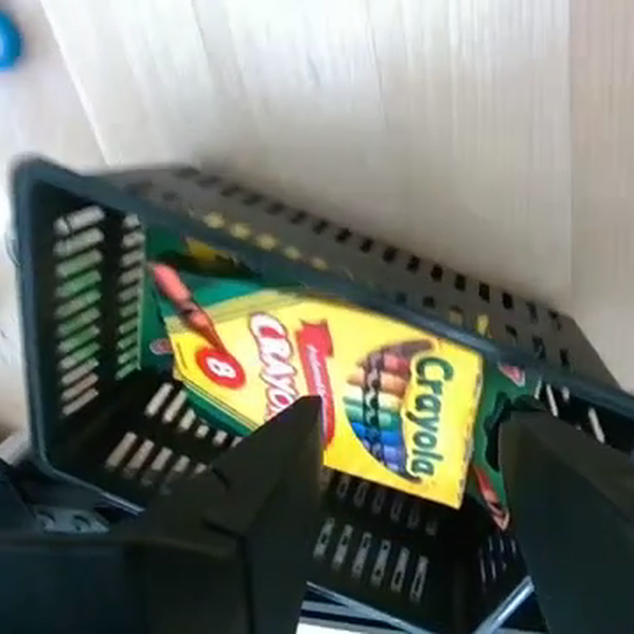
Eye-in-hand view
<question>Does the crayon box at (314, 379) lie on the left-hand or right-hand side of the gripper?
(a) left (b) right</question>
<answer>(a)</answer>
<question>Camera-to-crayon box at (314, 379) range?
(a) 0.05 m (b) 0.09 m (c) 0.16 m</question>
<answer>(c)</answer>
